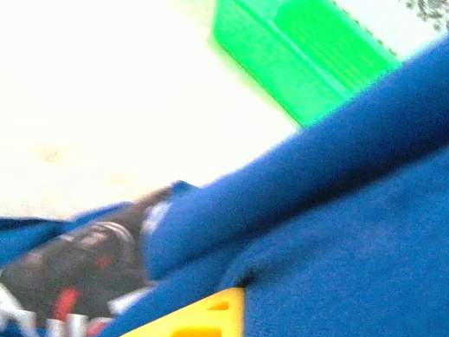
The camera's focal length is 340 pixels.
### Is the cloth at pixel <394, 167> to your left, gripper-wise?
No

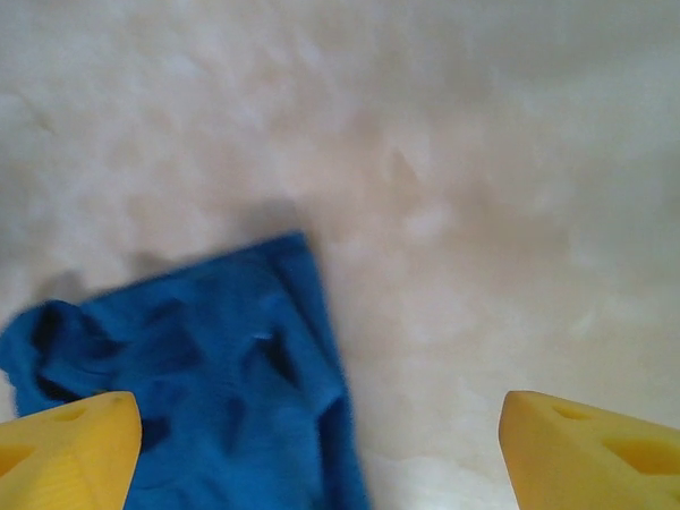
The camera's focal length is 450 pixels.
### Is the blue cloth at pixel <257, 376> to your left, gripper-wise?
Yes

